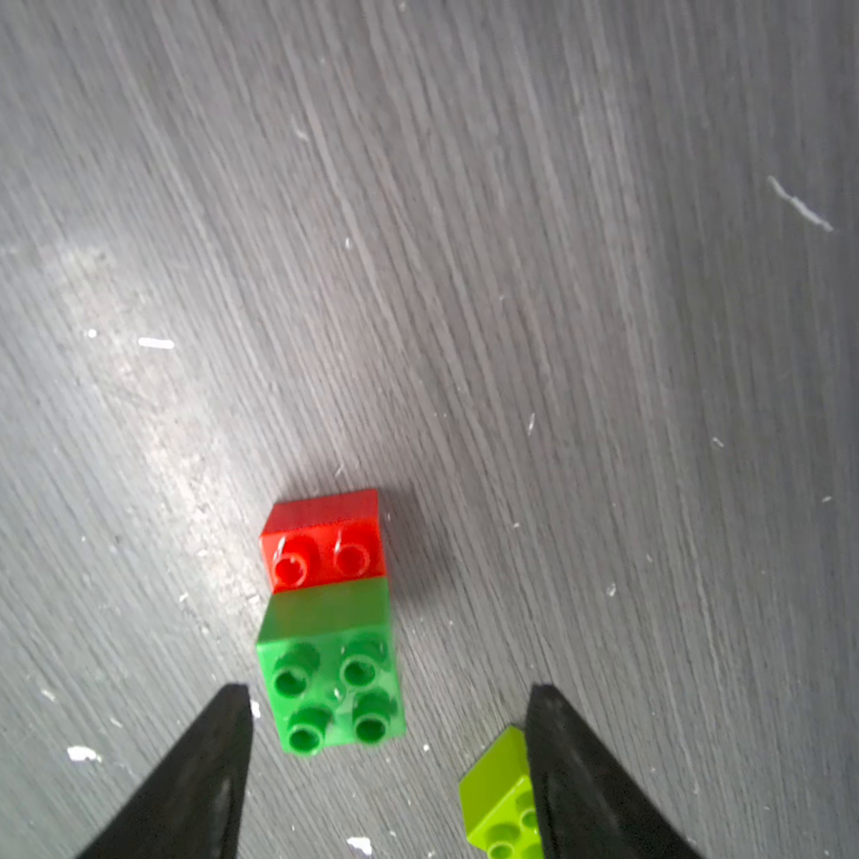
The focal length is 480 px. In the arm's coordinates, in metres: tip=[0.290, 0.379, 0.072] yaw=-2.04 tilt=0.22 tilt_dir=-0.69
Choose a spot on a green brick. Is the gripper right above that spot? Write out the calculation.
Green brick: pixel (328, 657)
Spot straight below the gripper: (402, 645)
Offset right in the picture ≈ -0.018 m
Offset up in the picture ≈ -0.002 m
Picture right, in the arm's axes = (cos(yaw), sin(yaw)) = (cos(-2.04), sin(-2.04)) = (-0.452, -0.892)
Picture up, in the arm's axes = (-sin(yaw), cos(yaw)) = (0.892, -0.452)
Move = offset right * picture right + offset up * picture up = -0.018 * (-0.452, -0.892) + (-0.002) * (0.892, -0.452) = (0.006, 0.017) m
New position = tip + move = (0.290, 0.379) + (0.006, 0.017) = (0.296, 0.396) m
Length of the move = sqrt(0.006^2 + 0.017^2) = 0.018 m
Lined up (within 0.02 m)? 0.018 < 0.02, so yes
